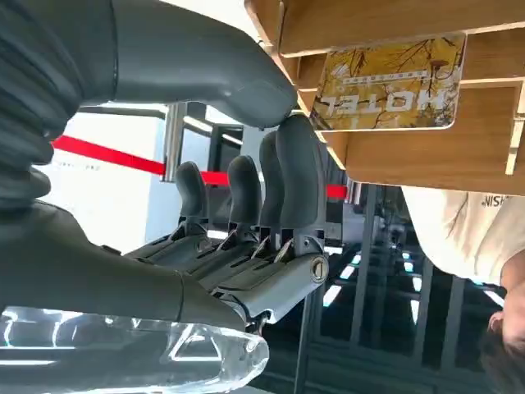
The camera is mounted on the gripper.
Determine the physical width of the card. Measure in m. Reply in plain English.
It measures about 0.053 metres.
Report the depth value at the card. Measure in m. Reply in plain English.
The depth is 0.132 metres.
